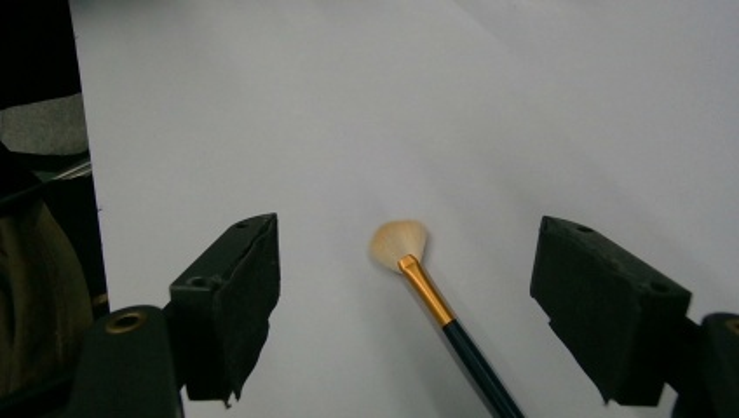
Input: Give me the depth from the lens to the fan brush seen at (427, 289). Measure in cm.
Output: About 16.5 centimetres.
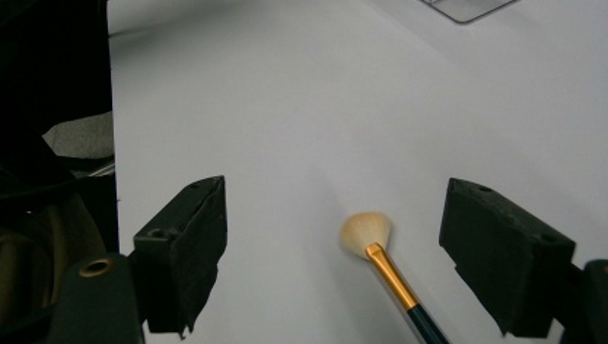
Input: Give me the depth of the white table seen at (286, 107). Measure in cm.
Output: About 25.2 centimetres.
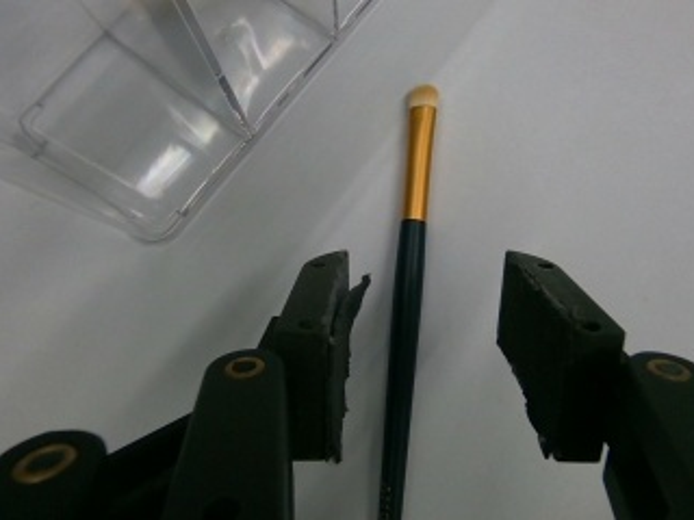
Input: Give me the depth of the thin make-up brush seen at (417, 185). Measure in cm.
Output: About 13.7 centimetres.
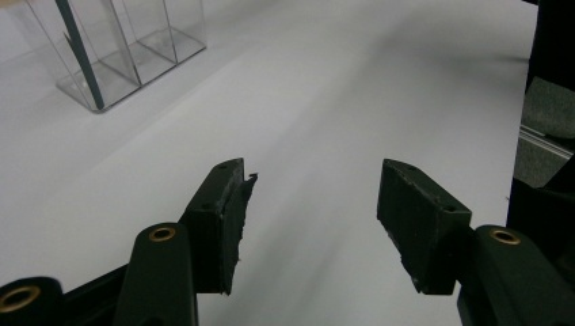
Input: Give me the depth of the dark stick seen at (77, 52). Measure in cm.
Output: About 19.6 centimetres.
